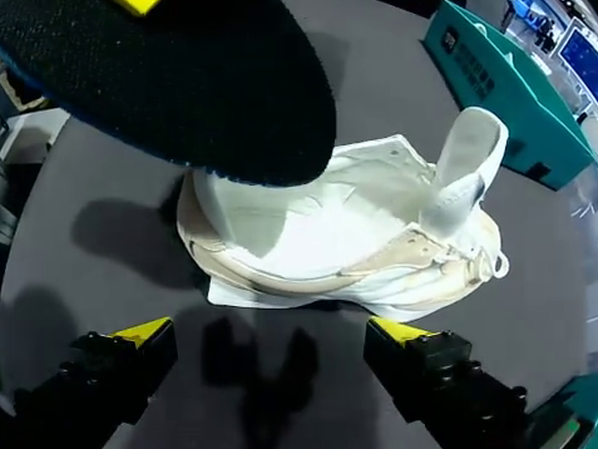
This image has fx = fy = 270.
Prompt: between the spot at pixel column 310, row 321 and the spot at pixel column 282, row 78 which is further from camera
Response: spot at pixel column 310, row 321

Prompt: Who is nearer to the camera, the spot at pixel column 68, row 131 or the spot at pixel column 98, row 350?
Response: spot at pixel column 98, row 350

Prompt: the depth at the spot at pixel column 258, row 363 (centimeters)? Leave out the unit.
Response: 18.7

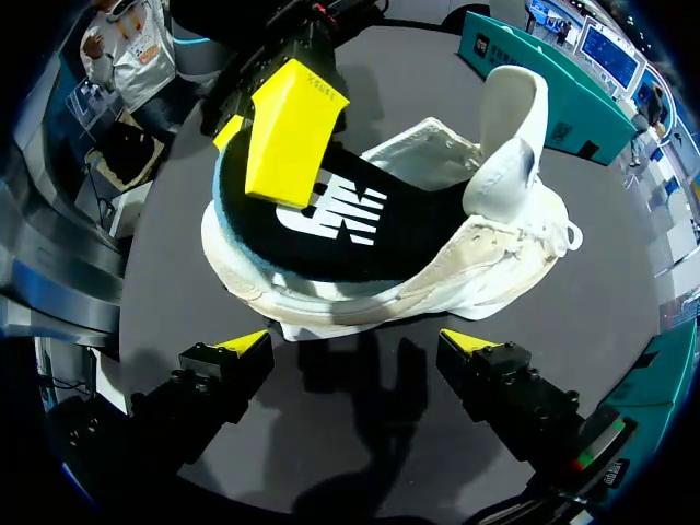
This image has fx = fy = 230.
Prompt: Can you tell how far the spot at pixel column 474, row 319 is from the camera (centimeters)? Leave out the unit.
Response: 16.5

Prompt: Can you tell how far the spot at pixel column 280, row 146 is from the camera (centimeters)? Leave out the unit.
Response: 5.6

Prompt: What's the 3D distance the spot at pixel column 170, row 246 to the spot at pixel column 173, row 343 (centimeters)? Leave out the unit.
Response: 11.3

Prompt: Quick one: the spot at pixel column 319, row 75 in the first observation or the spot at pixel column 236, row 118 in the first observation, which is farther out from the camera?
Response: spot at pixel column 319, row 75 in the first observation

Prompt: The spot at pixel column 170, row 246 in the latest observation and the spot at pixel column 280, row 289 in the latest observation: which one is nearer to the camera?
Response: spot at pixel column 280, row 289 in the latest observation

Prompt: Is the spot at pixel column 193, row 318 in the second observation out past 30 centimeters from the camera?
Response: No.

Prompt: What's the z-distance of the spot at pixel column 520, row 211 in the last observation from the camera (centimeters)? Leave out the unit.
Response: 8.0

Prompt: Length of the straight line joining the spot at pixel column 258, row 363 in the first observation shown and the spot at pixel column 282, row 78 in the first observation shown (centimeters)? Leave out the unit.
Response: 19.2

